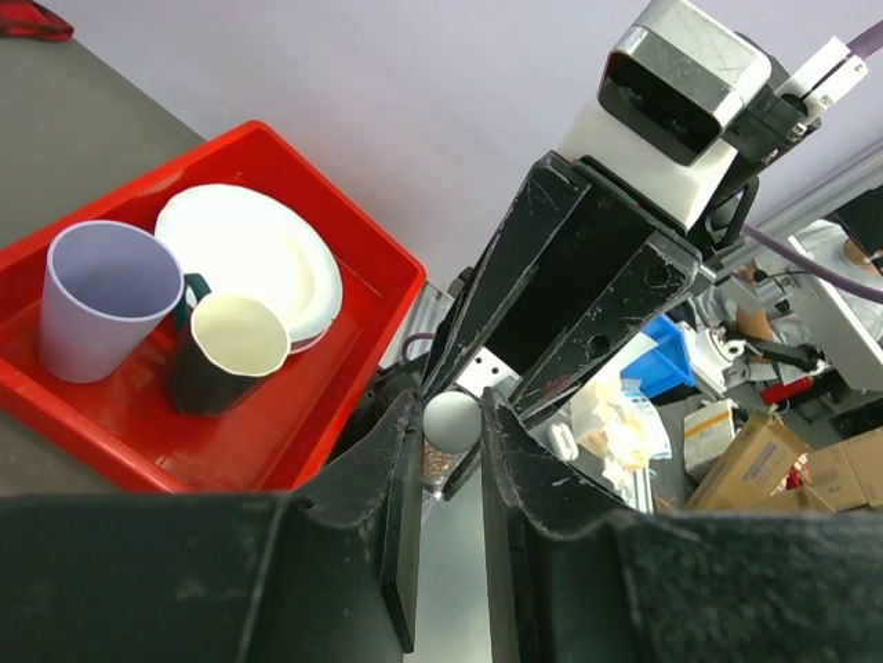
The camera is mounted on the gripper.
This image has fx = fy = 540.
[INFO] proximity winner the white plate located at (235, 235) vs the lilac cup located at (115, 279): lilac cup
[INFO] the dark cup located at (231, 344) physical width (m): 0.086
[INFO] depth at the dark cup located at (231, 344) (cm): 47.3
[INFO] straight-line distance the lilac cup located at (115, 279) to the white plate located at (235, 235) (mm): 190
